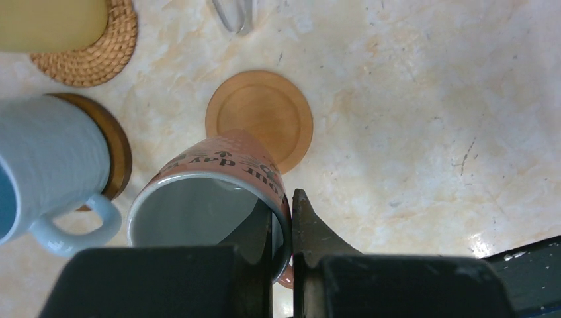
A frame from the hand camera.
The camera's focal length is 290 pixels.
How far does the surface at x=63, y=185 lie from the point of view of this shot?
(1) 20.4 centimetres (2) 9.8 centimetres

(1) 20.4 centimetres

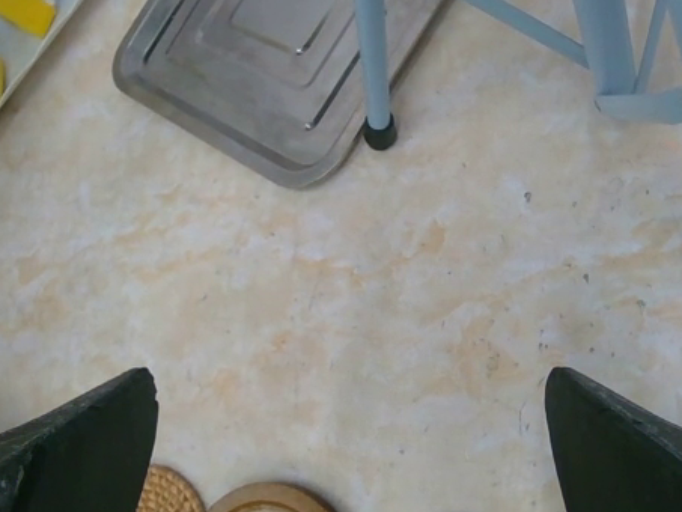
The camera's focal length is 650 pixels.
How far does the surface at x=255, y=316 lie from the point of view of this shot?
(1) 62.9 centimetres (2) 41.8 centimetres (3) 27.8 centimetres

(2) 41.8 centimetres

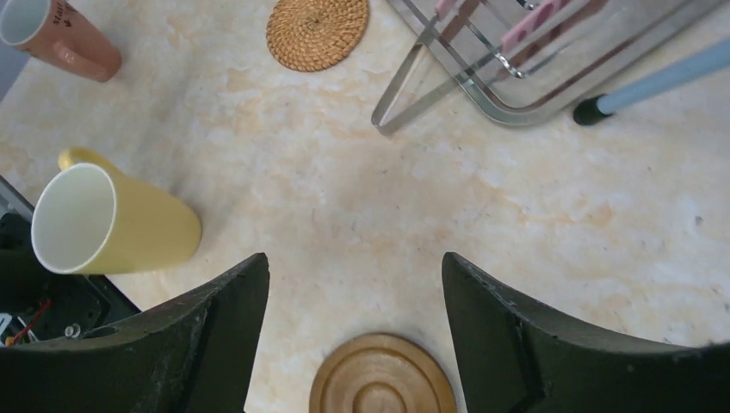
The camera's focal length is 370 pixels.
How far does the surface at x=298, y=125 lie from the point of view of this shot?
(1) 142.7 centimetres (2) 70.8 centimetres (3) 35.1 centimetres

(3) 35.1 centimetres

